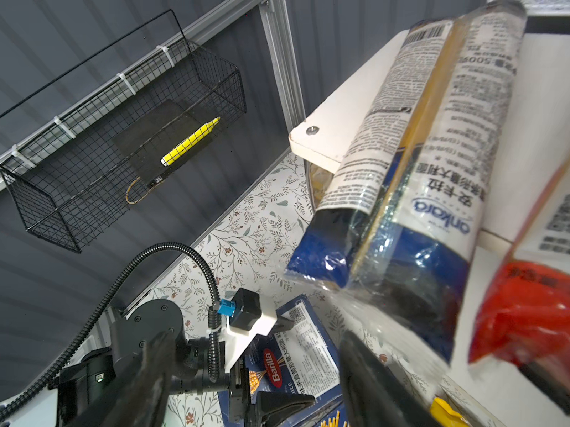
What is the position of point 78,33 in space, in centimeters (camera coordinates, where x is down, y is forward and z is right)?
(-26.4, 33.2, -32.3)

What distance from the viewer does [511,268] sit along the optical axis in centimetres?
11.7

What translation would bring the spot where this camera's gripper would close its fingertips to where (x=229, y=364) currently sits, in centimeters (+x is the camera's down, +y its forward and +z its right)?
(11.6, 18.1, -5.3)

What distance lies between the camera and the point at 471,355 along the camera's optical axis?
0.384 feet

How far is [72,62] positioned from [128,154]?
6.00 inches

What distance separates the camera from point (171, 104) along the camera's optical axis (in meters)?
0.439

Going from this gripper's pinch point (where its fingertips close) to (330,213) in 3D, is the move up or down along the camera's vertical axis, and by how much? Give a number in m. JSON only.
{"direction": "up", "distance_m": 0.048}

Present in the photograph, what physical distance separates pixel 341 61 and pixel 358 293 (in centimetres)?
56.6

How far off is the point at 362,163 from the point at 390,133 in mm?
30

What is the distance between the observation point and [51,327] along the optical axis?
495 mm

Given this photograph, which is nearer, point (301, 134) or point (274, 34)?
point (301, 134)

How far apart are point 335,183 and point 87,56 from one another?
459mm

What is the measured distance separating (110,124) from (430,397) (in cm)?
66.6

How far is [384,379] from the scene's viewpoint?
7.4 centimetres

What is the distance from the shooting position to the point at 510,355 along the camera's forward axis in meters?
0.112

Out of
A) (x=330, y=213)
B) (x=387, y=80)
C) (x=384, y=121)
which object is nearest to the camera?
(x=330, y=213)

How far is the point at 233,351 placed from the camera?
0.889ft

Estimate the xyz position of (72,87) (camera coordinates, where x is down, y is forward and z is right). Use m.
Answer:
(-0.195, 0.351, -0.351)

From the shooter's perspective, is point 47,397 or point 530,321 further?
point 47,397

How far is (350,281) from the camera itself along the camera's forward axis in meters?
0.125

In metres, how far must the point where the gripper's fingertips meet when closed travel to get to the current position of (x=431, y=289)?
0.083

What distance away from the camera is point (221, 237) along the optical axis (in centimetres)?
62.4

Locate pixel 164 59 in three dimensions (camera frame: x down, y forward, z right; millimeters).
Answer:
(-266, 412, -224)

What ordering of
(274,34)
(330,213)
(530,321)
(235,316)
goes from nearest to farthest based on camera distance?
(530,321) → (330,213) → (235,316) → (274,34)

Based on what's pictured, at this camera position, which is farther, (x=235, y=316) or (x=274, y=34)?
(x=274, y=34)

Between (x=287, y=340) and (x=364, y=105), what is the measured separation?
1.092 feet

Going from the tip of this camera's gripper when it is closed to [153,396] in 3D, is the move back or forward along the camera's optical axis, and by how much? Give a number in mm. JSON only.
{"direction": "back", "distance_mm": 28}
